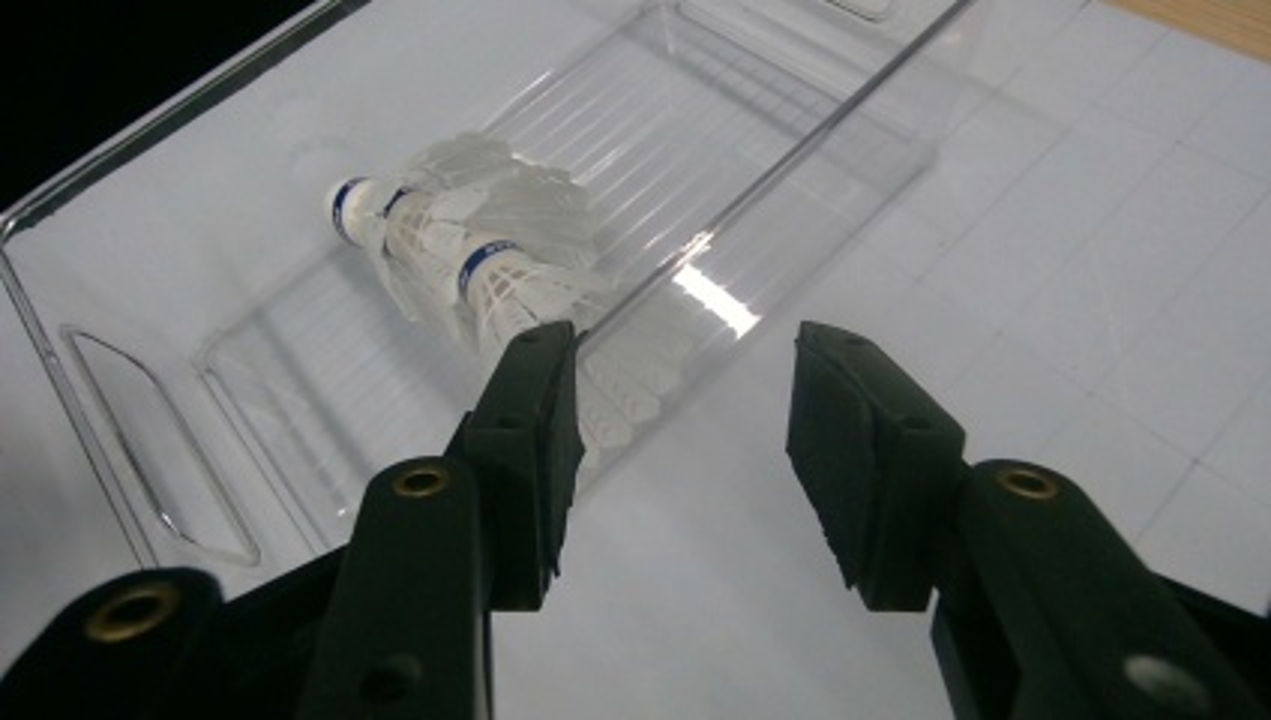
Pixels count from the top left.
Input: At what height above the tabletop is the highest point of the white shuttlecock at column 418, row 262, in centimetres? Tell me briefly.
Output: It reaches 5 centimetres.
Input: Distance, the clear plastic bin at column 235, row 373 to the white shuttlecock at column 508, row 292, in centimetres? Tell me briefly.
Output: About 14 centimetres.
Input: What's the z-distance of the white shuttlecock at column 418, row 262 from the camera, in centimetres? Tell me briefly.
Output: About 19 centimetres.
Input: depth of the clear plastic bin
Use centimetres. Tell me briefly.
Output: Its depth is about 24 centimetres.
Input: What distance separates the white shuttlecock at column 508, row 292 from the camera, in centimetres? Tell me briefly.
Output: Its depth is about 17 centimetres.
